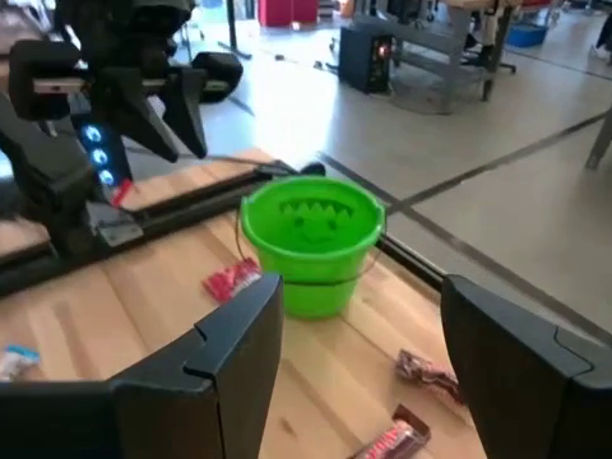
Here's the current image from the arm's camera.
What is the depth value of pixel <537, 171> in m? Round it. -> 2.59
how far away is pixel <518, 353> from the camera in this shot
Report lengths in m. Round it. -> 0.07
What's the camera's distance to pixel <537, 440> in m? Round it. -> 0.07
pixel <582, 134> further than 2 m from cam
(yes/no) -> Yes
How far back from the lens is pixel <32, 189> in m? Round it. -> 0.52
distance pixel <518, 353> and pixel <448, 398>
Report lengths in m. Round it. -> 0.42
